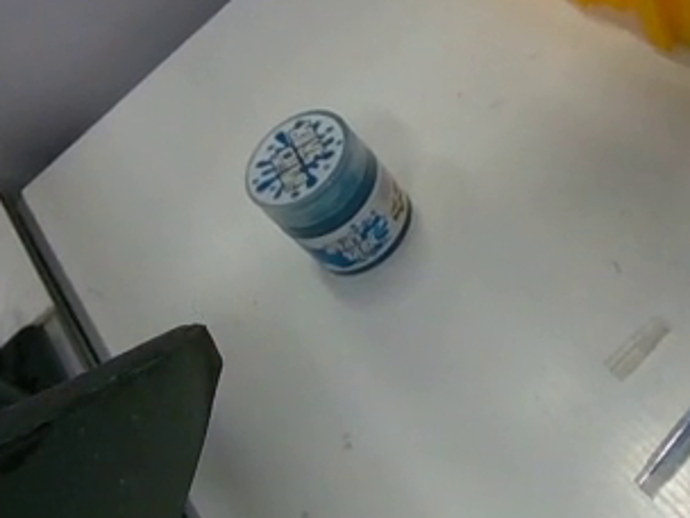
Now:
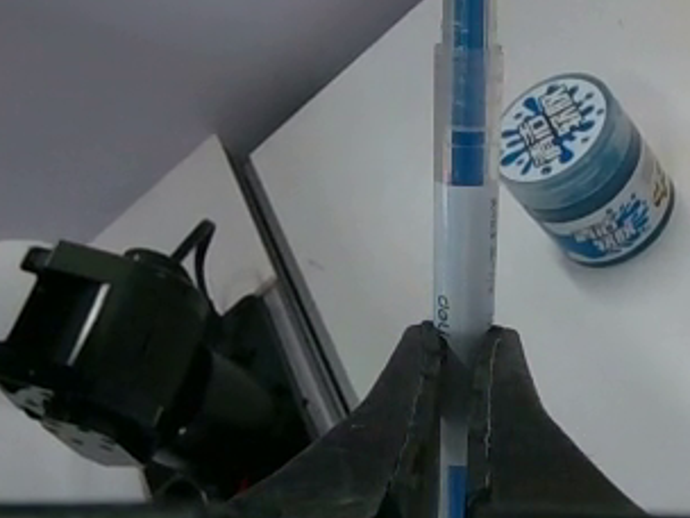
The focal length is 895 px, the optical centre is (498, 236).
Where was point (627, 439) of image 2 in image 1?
[377, 416]
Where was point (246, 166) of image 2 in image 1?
[18, 203]
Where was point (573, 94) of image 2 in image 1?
[316, 128]
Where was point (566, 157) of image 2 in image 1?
[311, 183]
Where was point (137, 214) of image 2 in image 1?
out of view
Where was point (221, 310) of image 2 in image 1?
out of view
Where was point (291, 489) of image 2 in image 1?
on the gripper
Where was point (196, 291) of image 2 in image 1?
out of view
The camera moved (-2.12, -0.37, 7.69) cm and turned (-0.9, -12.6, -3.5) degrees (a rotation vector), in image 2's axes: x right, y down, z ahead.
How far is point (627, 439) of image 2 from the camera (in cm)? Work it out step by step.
Match in image 1: (377, 416)
Lens distortion: small
With the camera's turn undone = (377, 416) rotated by (0.9, 12.6, 3.5) degrees = (564, 399)
Shift in x = 564 - 627 = -63 px
Pixels from centre = 564 - 498 = 66 px
Depth = (focal length * move right - pixels from centre * move ahead) / shift = (895 * (-2.12) - 66 * 7.69) / (-63) = (-1897.4 - 507.54) / (-63) = -2404.94 / (-63) = 38.2 cm
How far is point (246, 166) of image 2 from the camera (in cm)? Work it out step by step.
Match in image 1: (18, 203)
Lens distortion: small
With the camera's turn undone = (18, 203) rotated by (0.9, 12.6, 3.5) degrees = (251, 171)
Shift in x = 251 - 246 = 5 px, too small to triangulate
Estimated depth ~ 67.3 cm
